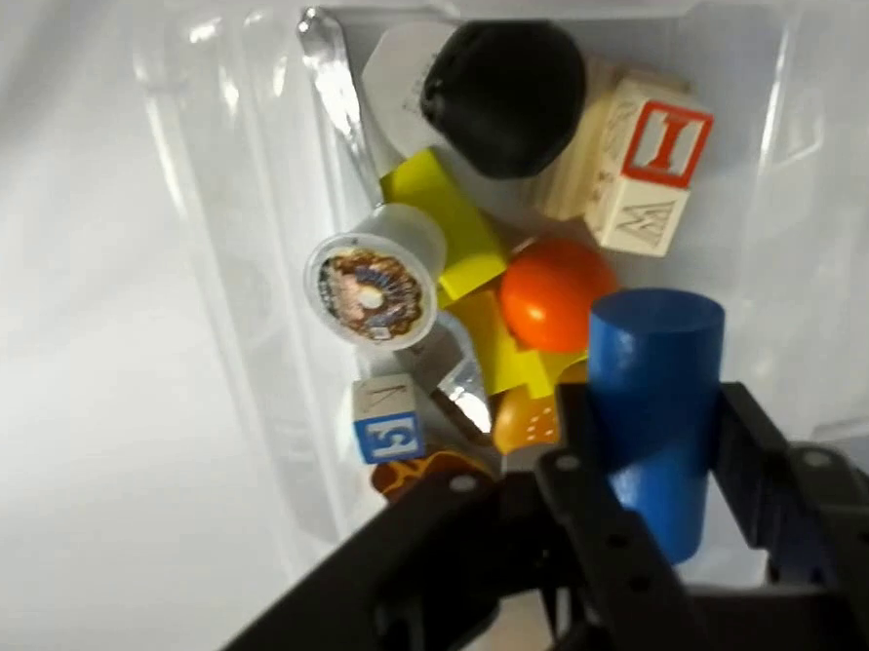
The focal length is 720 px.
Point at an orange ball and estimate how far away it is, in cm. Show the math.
Position in the image: (555, 279)
Endpoints: (526, 345), (580, 243)
Size in pixels = √((580 - 526)² + (345 - 243)²) = 115 px
True size ≈ 5.1 cm
Distance from the camera = focal length · true size / size in pixels = 720 · 5.1 / 115 = 31.9 cm
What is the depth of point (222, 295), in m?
0.320
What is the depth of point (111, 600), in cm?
41.9
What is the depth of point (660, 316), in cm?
15.9
